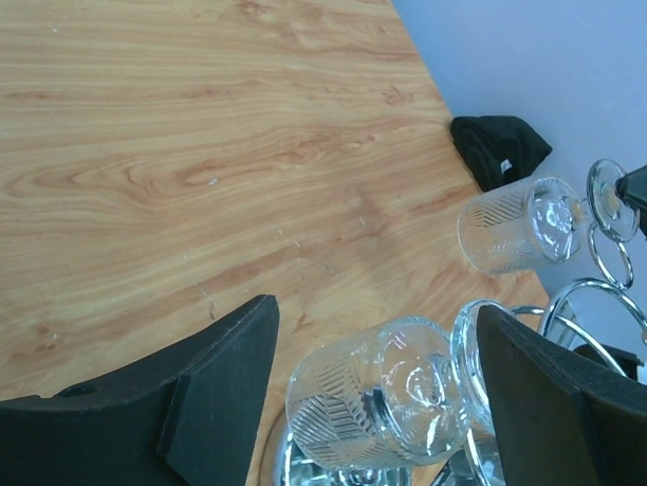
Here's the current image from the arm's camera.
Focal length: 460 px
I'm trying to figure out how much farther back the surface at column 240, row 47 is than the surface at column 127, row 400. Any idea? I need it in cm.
44.8 cm
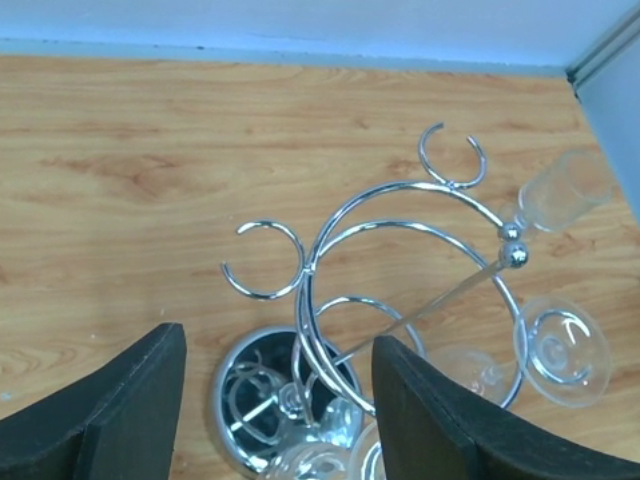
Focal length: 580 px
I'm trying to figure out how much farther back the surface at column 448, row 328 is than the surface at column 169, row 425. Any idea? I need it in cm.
50.7 cm
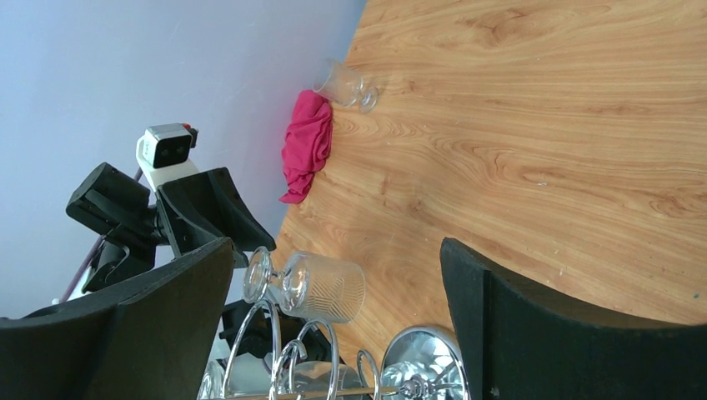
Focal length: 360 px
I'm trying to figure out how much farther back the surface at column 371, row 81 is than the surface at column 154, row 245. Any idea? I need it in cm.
28.7 cm
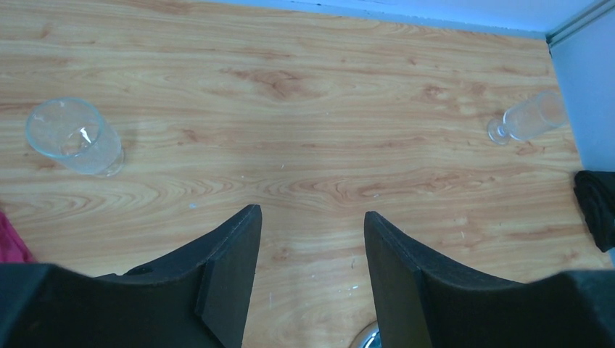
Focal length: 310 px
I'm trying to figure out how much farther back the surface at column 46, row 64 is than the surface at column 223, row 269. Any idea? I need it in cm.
34.5 cm
